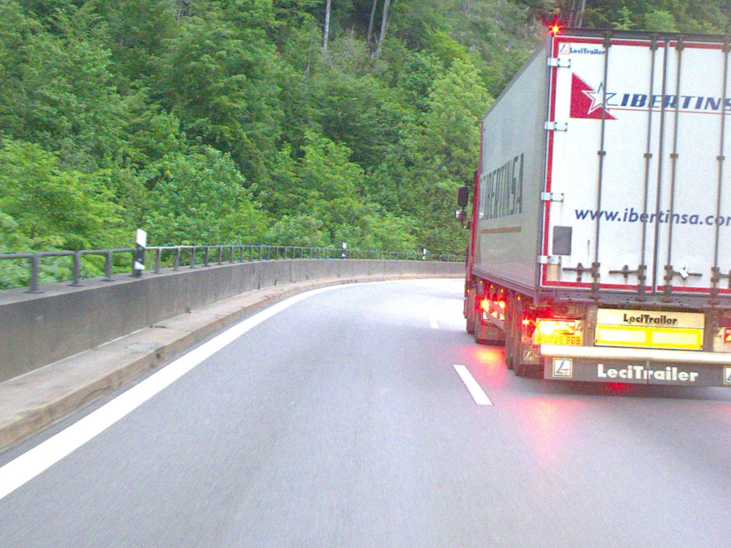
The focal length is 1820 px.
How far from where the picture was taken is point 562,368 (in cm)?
2116

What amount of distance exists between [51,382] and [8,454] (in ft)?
13.5

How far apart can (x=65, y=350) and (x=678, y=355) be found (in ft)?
20.6

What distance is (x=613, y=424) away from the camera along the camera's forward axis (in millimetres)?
16813

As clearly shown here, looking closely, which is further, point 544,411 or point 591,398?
point 591,398

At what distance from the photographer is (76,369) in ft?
60.0

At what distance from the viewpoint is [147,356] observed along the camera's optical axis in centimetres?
2041

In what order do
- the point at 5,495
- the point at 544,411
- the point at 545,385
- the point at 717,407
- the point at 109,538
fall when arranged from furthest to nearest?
the point at 545,385 > the point at 717,407 > the point at 544,411 > the point at 5,495 > the point at 109,538

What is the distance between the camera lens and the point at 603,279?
60.9ft

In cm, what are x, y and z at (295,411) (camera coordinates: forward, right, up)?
(1667, -64, -125)

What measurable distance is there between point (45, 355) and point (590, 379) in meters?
5.58

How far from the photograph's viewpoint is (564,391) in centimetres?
2041

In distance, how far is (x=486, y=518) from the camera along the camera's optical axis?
10.6 metres

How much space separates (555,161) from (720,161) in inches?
66.3

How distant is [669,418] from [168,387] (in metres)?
5.08

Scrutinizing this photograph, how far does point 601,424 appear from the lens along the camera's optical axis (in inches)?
662

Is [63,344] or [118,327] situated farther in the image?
[118,327]

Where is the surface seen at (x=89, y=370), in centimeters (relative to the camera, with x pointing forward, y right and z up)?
(1847, -279, -96)

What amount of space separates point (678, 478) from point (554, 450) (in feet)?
5.64

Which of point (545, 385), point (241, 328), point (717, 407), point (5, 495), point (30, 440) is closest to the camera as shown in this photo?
point (5, 495)

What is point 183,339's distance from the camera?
24.0 m

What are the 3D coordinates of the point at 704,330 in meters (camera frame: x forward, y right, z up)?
(18.73, 3.50, -0.58)

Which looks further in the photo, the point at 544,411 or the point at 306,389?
the point at 306,389
